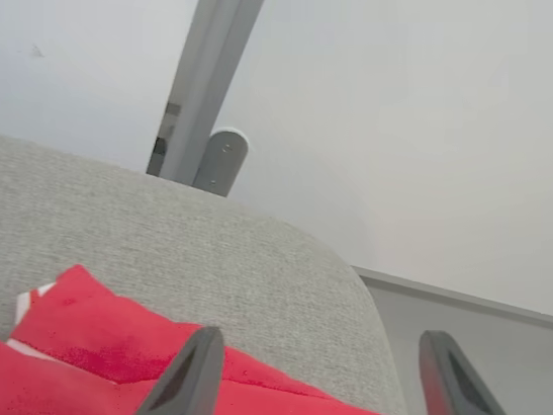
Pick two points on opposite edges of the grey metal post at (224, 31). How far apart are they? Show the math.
Physical size: about 5.0 cm
Opposite edges: (193, 18), (247, 40)
Apparent size = sqrt((247 - 193)^2 + (40 - 18)^2) = 58 px
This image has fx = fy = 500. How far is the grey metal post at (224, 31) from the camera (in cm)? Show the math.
Depth = focal length * physical size / apparent size = 500 * 5.0 / 58 = 43.1 cm
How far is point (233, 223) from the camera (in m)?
0.329
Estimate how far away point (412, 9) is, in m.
0.458
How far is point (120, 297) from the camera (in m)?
0.222
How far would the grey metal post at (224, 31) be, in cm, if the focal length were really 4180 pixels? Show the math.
Depth = focal length * physical size / apparent size = 4180 * 5.0 / 58 = 360.3 cm
